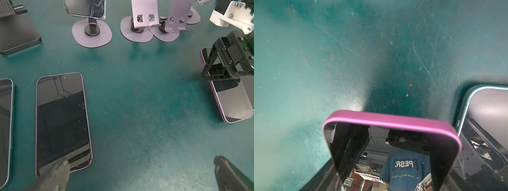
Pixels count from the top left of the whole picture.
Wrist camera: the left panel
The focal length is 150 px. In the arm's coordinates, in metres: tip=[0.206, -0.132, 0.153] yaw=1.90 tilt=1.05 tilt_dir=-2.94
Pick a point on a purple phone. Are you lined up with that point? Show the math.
Purple phone: pixel (231, 99)
Going straight down, the gripper lands at: (117, 178)
Gap right in the picture ≈ 0.216 m
Gap up in the picture ≈ 0.125 m
Picture right, in the arm's axes = (cos(yaw), sin(yaw)) = (cos(1.90), sin(1.90)) = (-0.323, 0.946)
Picture up, in the arm's axes = (-sin(yaw), cos(yaw)) = (-0.946, -0.323)
Move = gap right × picture right + gap up × picture up = 0.216 × (-0.323, 0.946) + 0.125 × (-0.946, -0.323) = (-0.188, 0.164) m
Goal = tip + move = (0.206, -0.132) + (-0.188, 0.164) = (0.018, 0.032) m
Length of the move = √((-0.188)² + 0.164²) = 0.249 m
Lined up (within 0.02 m)? 0.249 ≥ 0.02, so no
